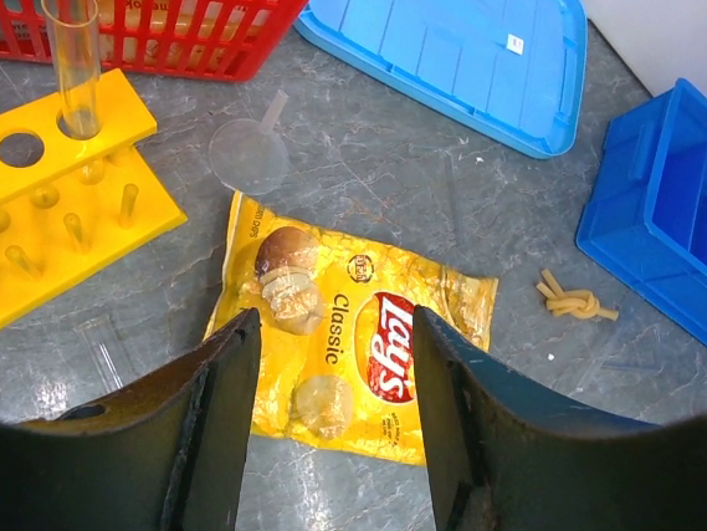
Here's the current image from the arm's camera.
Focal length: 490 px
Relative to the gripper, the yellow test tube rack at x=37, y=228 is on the left.
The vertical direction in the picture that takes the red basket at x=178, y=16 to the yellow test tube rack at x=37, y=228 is down.
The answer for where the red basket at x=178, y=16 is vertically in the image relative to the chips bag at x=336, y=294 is up.
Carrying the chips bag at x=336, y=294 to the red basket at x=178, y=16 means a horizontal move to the left in the frame.
